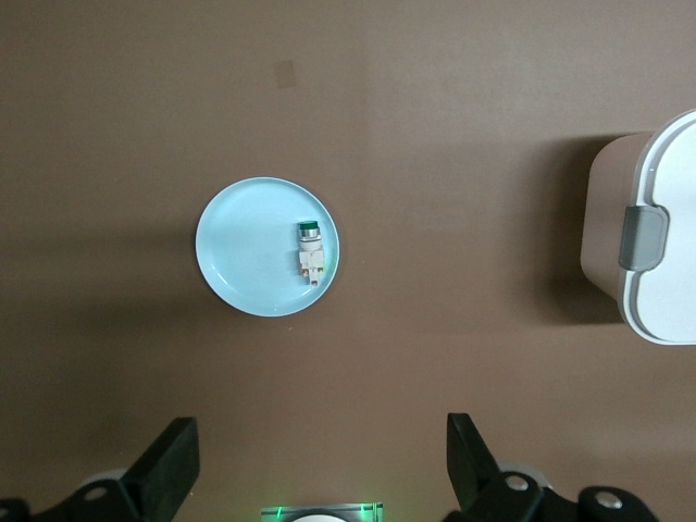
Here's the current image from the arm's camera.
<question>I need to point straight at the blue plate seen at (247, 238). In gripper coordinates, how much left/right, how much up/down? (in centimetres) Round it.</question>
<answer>Go 13 cm to the left and 6 cm up.</answer>
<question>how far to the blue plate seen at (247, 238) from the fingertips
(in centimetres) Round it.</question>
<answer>My estimate: 42 cm.</answer>
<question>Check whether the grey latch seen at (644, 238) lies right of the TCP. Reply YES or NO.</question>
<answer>YES.</answer>
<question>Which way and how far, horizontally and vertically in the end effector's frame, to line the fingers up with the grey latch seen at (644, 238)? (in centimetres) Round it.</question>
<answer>To line the gripper up with the grey latch seen at (644, 238) in its own frame, it should move 29 cm to the right and 7 cm up.</answer>
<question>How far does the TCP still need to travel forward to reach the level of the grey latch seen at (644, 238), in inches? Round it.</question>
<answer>10 in more.</answer>
